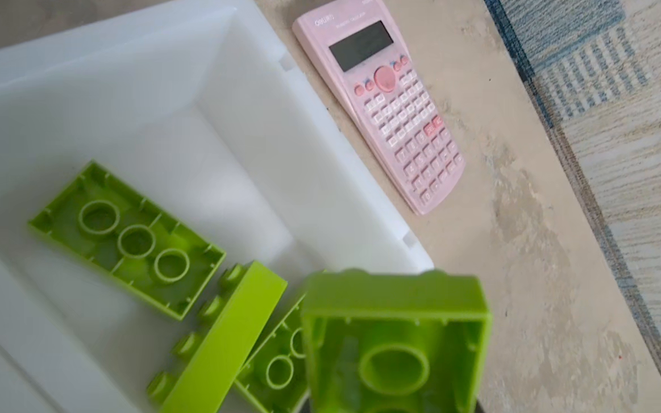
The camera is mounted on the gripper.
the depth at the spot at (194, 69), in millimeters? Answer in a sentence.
The camera is separated from the spot at (194, 69) by 176 mm.
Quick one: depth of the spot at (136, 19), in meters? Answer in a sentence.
In camera coordinates, the spot at (136, 19) has a depth of 0.136 m.
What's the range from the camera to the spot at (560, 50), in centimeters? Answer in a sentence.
Relative to the camera, the spot at (560, 50) sits at a depth of 41.1 cm.
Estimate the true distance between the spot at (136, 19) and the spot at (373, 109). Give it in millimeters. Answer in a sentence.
Taking depth into account, the spot at (136, 19) and the spot at (373, 109) are 156 mm apart.
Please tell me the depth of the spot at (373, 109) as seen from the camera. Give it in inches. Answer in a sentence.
Measured from the camera, the spot at (373, 109) is 10.2 in away.
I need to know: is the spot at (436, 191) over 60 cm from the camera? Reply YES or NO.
NO
